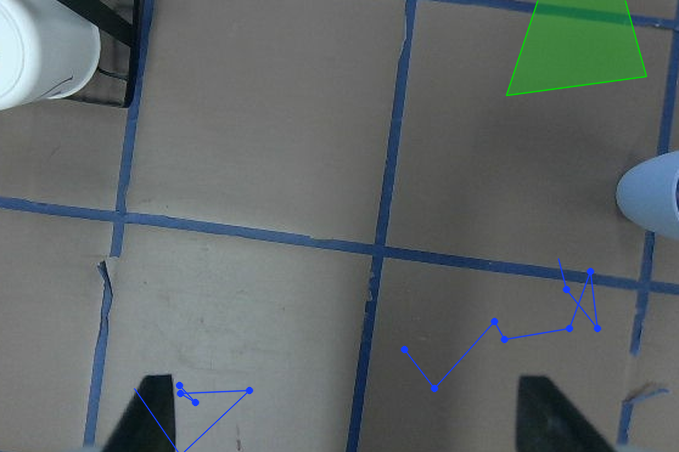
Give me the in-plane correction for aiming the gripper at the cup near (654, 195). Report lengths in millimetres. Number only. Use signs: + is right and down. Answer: 261, -19
